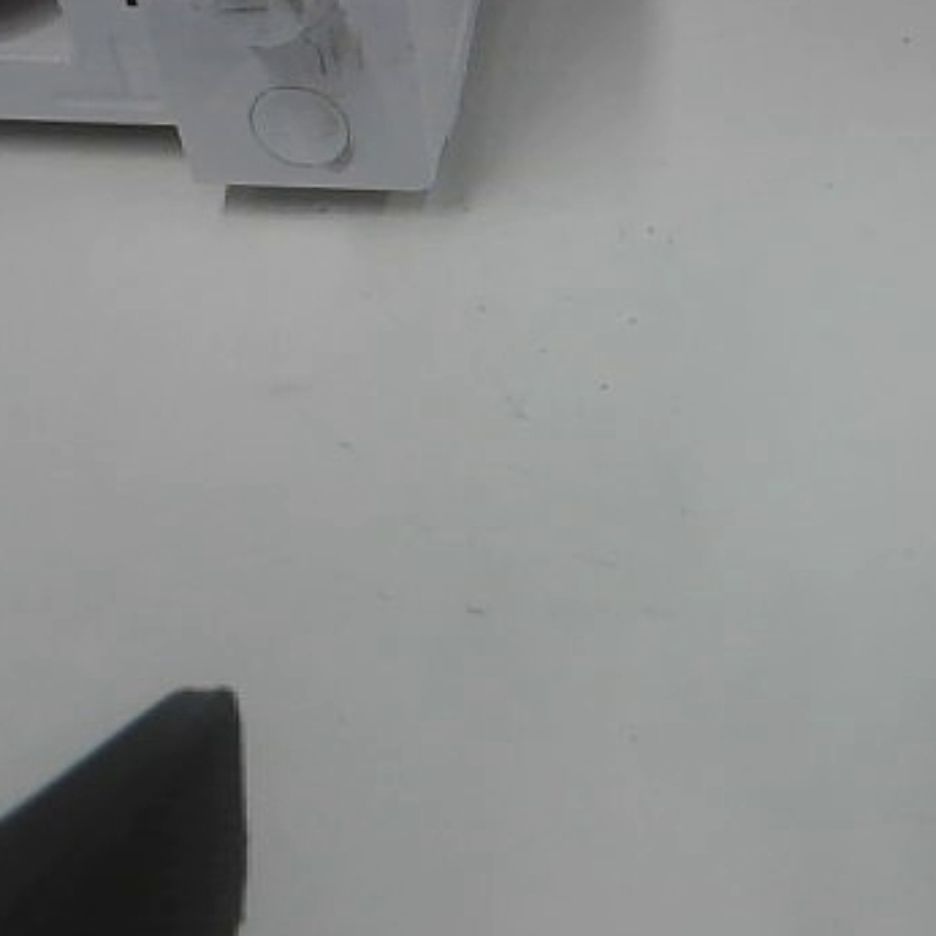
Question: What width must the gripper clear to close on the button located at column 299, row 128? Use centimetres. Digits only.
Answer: 3.6

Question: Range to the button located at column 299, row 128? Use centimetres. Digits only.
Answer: 49.8

